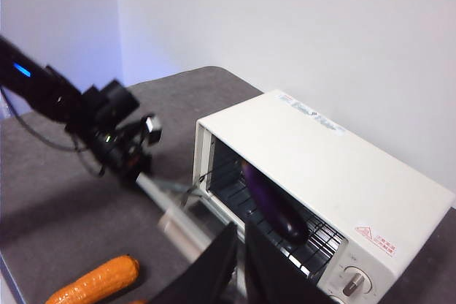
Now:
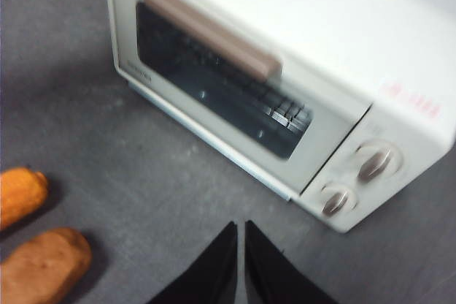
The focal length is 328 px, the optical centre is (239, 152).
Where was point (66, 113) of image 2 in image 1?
[156, 219]
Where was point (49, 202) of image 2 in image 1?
[138, 281]
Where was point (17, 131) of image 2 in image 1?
[125, 229]
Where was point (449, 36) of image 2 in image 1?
[419, 196]
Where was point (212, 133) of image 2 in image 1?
hidden
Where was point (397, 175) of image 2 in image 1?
[372, 293]
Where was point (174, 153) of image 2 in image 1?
hidden
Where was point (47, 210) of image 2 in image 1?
[136, 287]
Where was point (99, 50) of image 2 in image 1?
[183, 175]
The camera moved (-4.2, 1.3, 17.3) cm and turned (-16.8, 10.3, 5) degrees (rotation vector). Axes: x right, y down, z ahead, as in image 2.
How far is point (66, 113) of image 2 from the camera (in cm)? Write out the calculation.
Match in image 1: (156, 219)
Lens distortion: small
Without the rotation = (156, 219) rotated by (16.8, -10.3, -5) degrees = (94, 133)
Parallax in x = 94 - 66 = 28 px
Pixels from centre = 94 - 239 = -145 px
Depth = (focal length * move right - pixels from centre * move ahead) / parallax = (328 * (-4.2) - (-145) * 17.3) / 28 = (-1377.6 - (-2508.5)) / 28 = 1130.9 / 28 = 40.4 cm
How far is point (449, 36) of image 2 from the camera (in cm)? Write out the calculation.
Match in image 1: (419, 196)
Lens distortion: small
Without the rotation = (419, 196) rotated by (16.8, -10.3, -5) degrees = (348, 87)
Parallax in x = 348 - 449 = -101 px
Pixels from centre = 348 - 239 = 109 px
Depth = (focal length * move right - pixels from centre * move ahead) / parallax = (328 * (-4.2) - 109 * 17.3) / (-101) = (-1377.6 - 1885.7) / (-101) = -3263.3 / (-101) = 32.3 cm
